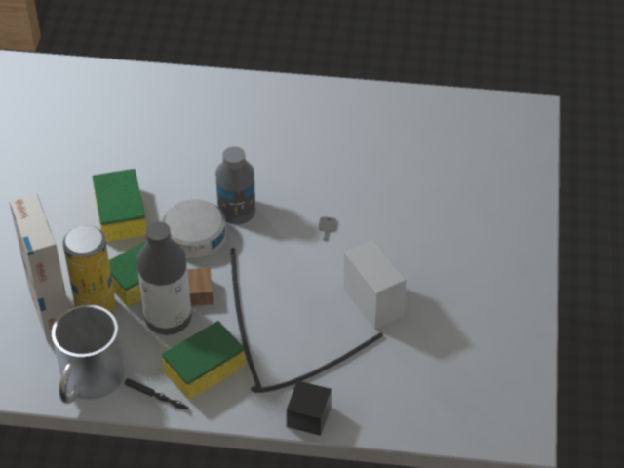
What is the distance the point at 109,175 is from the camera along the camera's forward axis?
200.1cm

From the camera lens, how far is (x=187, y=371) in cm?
177.9

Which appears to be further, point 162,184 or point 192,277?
point 162,184

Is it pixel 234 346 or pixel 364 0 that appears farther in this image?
pixel 364 0

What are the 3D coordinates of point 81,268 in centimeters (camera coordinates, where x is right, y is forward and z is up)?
(-28.7, 179.9, -4.3)

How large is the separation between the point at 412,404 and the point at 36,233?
0.506m

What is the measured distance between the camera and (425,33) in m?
3.269

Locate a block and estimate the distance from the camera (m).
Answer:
(308, 408), 1.744 m

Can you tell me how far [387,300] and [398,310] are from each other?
35mm

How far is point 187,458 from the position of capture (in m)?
2.511

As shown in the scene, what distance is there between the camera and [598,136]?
3.046 m

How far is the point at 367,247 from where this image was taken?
1.868 meters

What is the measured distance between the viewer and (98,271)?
181.2 centimetres

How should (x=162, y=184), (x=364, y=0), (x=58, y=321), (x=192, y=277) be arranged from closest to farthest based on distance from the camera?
(x=58, y=321)
(x=192, y=277)
(x=162, y=184)
(x=364, y=0)

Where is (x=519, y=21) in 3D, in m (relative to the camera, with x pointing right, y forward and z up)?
(0.472, 3.296, 0.483)

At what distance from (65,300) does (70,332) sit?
4.2 cm

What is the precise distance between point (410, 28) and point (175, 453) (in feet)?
4.037

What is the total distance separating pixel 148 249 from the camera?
1772 millimetres
